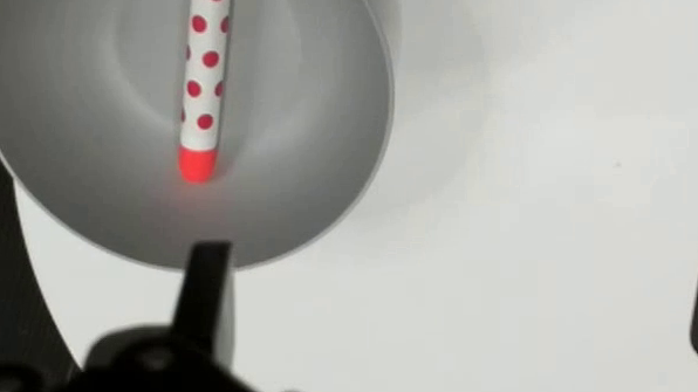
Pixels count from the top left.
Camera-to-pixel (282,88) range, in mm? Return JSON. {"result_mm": 399}
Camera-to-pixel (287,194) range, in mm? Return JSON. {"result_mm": 396}
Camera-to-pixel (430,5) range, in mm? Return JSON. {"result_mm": 388}
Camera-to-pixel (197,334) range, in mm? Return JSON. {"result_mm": 124}
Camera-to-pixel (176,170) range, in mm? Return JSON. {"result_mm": 410}
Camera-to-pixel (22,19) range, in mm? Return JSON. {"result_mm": 351}
